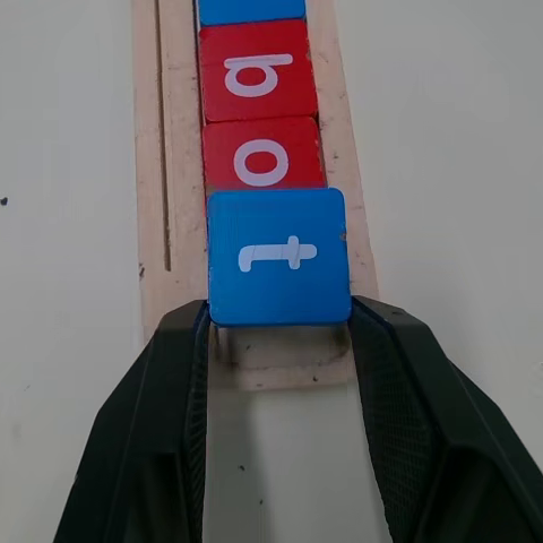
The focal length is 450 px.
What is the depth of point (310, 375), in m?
0.111
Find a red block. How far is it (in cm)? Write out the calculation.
Location: (257, 76)
Opposite edges: (202, 76), (311, 67)
Span in the image = √((311 − 202)² + (76 − 67)²) = 109 px
Actual span ≈ 3.1 cm
Depth = focal length × actual span ÷ span in the image = 450 × 3.1 ÷ 109 = 12.8 cm
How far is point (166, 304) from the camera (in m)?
0.120
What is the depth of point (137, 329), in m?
0.120
